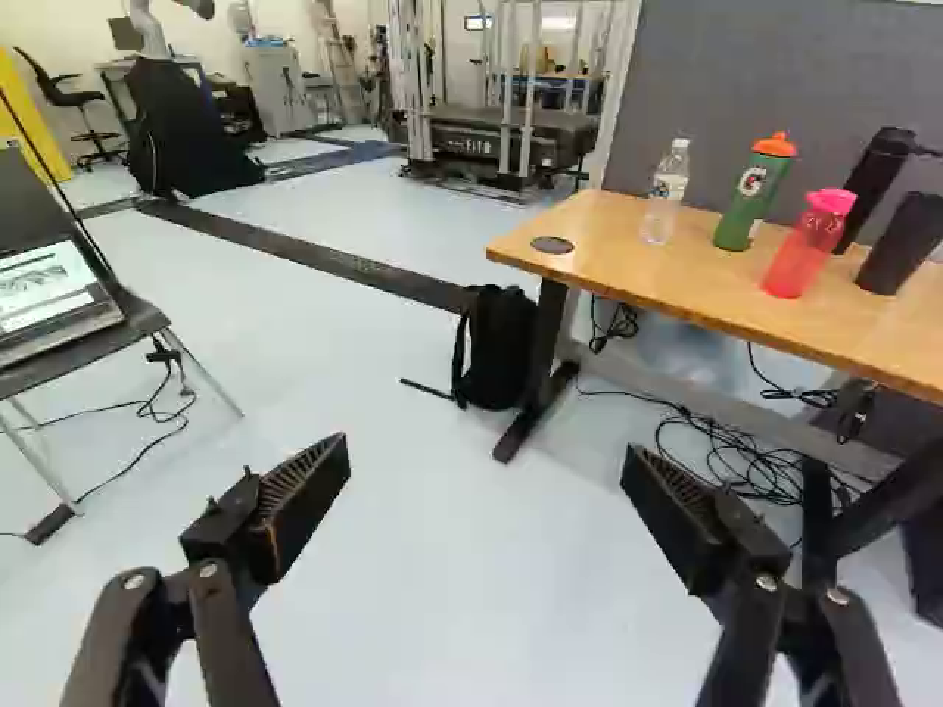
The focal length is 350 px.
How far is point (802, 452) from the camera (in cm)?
110.6
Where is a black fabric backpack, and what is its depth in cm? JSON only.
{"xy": [498, 315], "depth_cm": 108.0}
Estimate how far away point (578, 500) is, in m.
1.01
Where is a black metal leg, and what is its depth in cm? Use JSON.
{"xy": [545, 386], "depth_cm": 118.4}
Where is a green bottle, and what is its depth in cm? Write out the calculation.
Pixel: (774, 153)
Edge pixels: (737, 182), (770, 199)
Size in pixels = √((770 - 737)² + (199 - 182)²) = 37 px
Real size ≈ 7.2 cm
Distance = focal length · real size / size in pixels = 350 · 7.2 / 37 = 68.1 cm
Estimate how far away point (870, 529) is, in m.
0.74
